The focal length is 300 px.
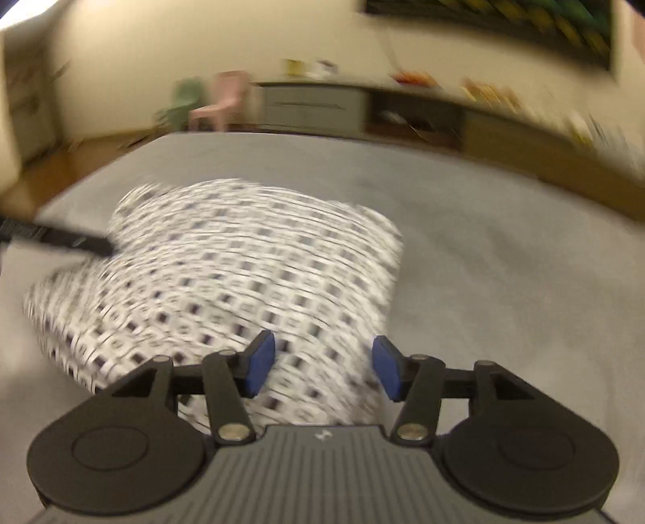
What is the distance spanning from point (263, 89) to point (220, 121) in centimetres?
44.2

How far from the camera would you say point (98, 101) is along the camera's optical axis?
2394mm

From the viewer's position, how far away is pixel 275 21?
4.745ft

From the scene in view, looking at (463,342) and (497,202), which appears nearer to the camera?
(463,342)

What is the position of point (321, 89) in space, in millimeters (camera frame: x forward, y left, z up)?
(1381, 1, 995)

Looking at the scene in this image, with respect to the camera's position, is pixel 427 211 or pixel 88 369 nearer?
pixel 88 369

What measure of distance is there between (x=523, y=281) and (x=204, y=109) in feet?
7.291

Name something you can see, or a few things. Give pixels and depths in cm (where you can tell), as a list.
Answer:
- garment [225, 273]
- grey bed [504, 283]: 22.1 cm

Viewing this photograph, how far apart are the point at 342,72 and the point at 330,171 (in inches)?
65.14

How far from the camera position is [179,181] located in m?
0.378

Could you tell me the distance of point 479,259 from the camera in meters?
0.244

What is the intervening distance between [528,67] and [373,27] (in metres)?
0.928

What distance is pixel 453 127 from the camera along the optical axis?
1405 mm

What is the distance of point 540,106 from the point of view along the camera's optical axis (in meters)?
1.094

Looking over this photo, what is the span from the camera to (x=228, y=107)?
5.923ft

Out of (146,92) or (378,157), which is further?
(146,92)

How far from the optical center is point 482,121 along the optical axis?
3.804 feet

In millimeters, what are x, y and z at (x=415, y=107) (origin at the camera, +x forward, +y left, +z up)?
(1452, -525, 955)
